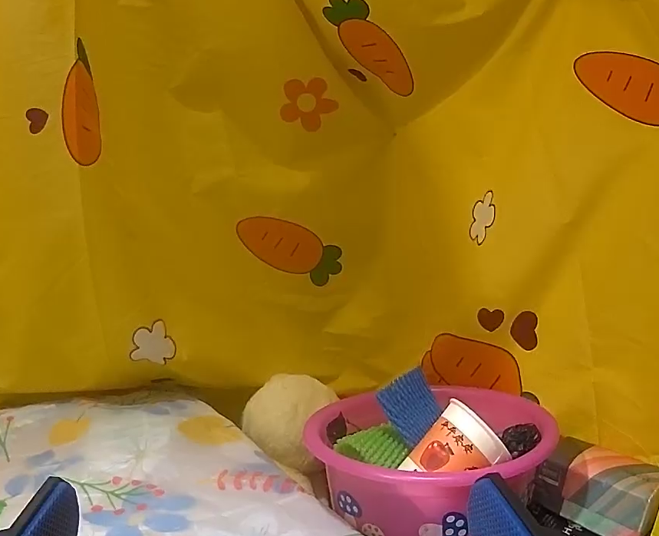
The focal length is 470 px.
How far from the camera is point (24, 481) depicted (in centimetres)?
39.6

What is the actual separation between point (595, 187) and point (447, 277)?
255mm

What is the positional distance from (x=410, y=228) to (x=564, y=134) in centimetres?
29.5

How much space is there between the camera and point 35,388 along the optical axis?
54.6 centimetres

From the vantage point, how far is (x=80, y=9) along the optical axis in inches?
19.22

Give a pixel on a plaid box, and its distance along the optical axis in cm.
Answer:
(611, 488), 39.6 cm

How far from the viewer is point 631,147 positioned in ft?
1.431

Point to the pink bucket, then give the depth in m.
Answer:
(397, 511), 0.333 m

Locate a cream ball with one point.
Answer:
[281, 419]

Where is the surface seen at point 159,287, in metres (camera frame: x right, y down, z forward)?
(-0.222, 0.022, 0.595)

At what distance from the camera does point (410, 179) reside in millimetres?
726

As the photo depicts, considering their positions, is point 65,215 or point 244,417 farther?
point 244,417

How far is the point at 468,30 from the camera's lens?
1.770 feet

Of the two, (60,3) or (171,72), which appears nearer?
(60,3)

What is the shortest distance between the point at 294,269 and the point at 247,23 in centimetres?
38.3

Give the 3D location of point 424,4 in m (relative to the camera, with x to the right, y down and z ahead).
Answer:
(0.129, -0.340, 0.535)

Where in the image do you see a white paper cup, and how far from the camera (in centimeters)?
(458, 442), 33.6 centimeters

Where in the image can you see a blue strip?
(408, 404)

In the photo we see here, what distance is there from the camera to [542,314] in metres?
0.563

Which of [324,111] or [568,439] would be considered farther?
[324,111]

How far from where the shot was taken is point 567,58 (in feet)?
1.567

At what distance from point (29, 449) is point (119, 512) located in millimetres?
201
